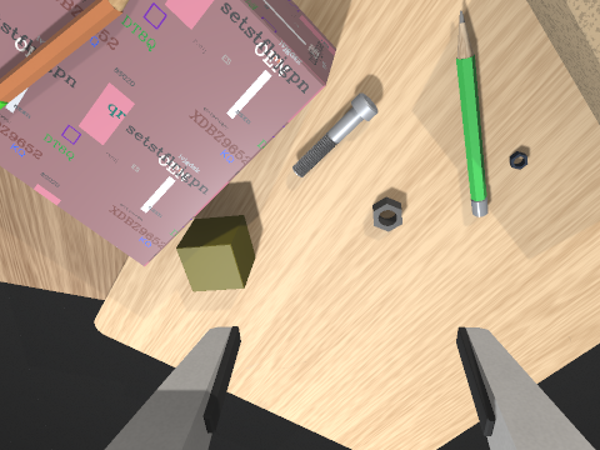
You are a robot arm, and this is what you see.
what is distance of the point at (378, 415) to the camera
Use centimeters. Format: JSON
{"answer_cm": 42.2}

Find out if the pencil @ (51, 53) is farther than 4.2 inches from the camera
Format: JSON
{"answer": true}

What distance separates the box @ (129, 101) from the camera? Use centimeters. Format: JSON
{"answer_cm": 19.7}

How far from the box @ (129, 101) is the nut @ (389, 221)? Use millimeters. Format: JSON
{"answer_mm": 177}

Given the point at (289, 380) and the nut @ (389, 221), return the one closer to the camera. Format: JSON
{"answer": "nut @ (389, 221)"}

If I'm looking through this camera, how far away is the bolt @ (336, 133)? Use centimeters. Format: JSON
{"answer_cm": 26.3}

